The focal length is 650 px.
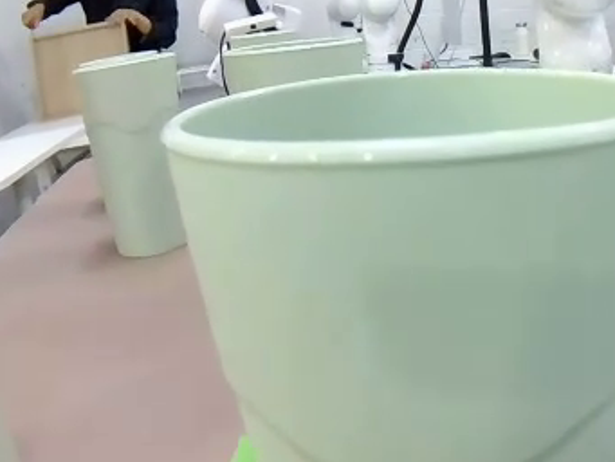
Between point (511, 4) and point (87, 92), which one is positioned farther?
point (511, 4)

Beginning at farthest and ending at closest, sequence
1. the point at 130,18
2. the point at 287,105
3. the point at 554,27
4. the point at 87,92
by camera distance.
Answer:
the point at 130,18
the point at 554,27
the point at 87,92
the point at 287,105

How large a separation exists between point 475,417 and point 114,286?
1.493 feet

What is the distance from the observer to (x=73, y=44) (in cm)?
246.4

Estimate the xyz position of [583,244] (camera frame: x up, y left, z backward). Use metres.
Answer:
(-0.001, -0.028, -0.063)

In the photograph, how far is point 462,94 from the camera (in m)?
0.13

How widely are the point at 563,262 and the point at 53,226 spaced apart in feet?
2.25

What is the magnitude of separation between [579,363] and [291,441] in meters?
0.04

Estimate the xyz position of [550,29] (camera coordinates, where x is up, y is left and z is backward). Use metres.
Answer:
(0.293, -0.342, -0.864)

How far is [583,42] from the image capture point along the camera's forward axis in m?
0.84

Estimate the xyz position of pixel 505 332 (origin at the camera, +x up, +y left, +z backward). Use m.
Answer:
(-0.011, -0.021, -0.066)

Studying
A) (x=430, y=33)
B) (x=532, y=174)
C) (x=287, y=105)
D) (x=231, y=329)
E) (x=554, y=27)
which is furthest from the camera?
(x=430, y=33)

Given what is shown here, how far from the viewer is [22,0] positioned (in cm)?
329.0

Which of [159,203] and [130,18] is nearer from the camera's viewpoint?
[159,203]

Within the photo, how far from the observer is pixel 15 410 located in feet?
1.09

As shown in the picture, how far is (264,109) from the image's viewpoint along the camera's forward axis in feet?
0.39

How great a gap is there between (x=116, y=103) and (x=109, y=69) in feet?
0.09

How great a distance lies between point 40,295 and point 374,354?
1.589 feet

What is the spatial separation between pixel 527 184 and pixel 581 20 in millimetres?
898

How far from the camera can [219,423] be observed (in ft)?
1.00

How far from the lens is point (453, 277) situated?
63 millimetres

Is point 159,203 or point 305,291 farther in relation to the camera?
point 159,203

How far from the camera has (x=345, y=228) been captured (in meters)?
0.06
